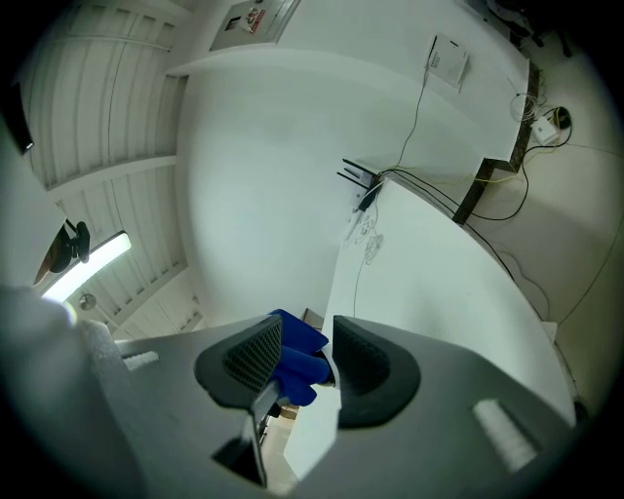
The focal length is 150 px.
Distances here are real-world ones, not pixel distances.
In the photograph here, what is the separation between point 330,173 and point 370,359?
95.6cm

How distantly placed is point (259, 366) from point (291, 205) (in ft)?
3.407

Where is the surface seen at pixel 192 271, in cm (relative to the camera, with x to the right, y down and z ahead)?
(-181.5, 40.1, 189.2)

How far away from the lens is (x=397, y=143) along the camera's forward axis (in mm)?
668

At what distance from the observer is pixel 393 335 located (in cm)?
6.8

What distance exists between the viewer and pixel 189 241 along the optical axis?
5.168 ft

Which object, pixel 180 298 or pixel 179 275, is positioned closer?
pixel 179 275

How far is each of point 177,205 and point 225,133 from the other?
1.108 m

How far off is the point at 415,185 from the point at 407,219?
0.473 metres

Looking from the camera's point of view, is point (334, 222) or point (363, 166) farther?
point (334, 222)

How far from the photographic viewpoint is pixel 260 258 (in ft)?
4.474

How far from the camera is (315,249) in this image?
45.98 inches

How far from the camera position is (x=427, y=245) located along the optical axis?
210 millimetres

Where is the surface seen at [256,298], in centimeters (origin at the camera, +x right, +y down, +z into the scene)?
(-66.1, 65.5, 168.9)

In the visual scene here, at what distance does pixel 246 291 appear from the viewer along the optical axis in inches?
66.18

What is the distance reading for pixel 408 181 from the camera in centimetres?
60.6

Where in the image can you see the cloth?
(292, 363)

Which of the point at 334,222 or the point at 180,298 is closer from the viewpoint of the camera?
the point at 334,222
